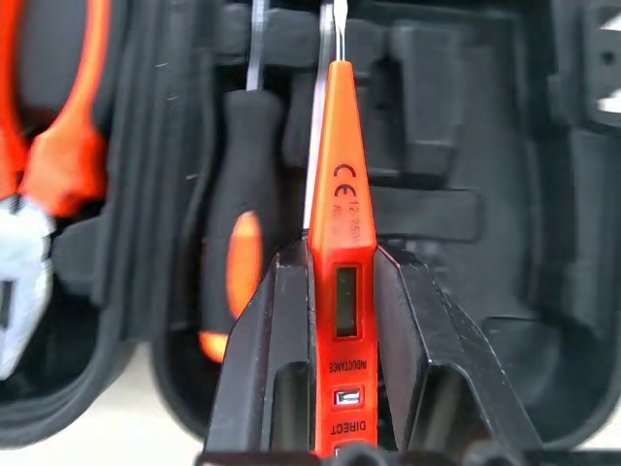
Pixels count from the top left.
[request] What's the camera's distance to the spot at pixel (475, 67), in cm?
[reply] 14.3cm.
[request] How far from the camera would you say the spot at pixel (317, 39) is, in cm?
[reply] 12.4cm.
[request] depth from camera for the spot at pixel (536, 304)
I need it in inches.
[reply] 5.1in.
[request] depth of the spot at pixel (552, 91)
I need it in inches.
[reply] 5.1in.
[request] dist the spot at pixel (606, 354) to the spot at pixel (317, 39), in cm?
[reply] 13.3cm.
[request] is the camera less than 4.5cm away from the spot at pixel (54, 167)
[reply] No.
